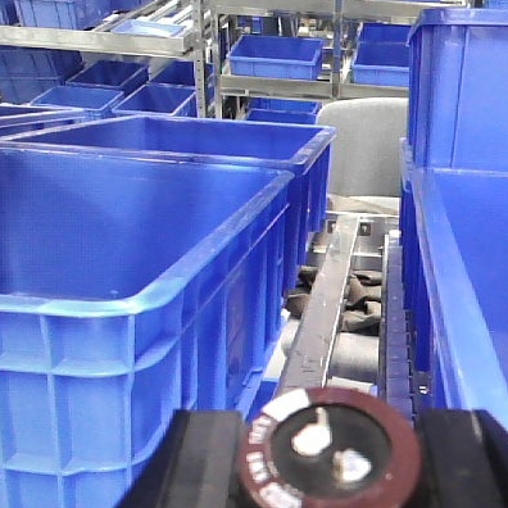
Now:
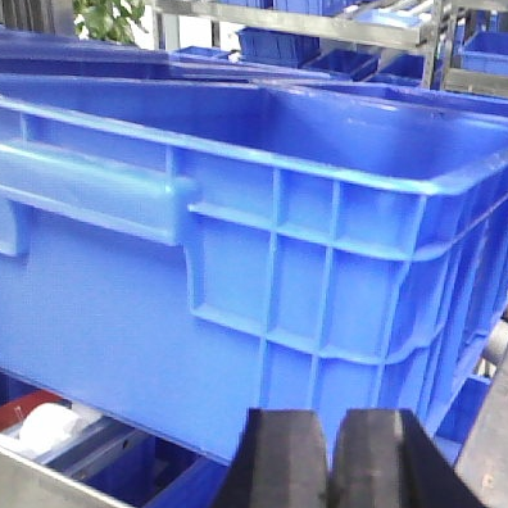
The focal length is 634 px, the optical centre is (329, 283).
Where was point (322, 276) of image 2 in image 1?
[49, 401]
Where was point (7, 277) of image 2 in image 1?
out of view
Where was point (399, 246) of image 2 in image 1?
[121, 360]
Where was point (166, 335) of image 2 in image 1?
out of view
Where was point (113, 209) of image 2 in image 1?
out of view
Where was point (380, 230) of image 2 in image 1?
[97, 349]
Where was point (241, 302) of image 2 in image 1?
out of view
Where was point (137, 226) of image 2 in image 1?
out of view
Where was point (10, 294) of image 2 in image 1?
out of view
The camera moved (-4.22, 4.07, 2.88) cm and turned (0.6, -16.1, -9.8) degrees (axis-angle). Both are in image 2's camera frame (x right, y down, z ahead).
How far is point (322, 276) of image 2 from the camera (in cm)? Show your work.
Match in image 1: (49, 401)
Lens distortion: small
Without the rotation = (49, 401) rotated by (-0.6, 16.1, 9.8) degrees = (227, 367)
Parallax in x = 227 - 322 = -95 px
Pixels from centre = 227 - 329 = -102 px
Depth = (focal length × move right - pixels from centre × move ahead) / parallax = (634 × (-4.22) - (-102) × 2.88) / (-95) = (-2675.48 - (-293.76)) / (-95) = -2381.72 / (-95) = 25.1 cm
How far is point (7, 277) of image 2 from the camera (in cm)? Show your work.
Match in image 1: out of view, so can't triangulate
Estimated depth ≈ 34.8 cm
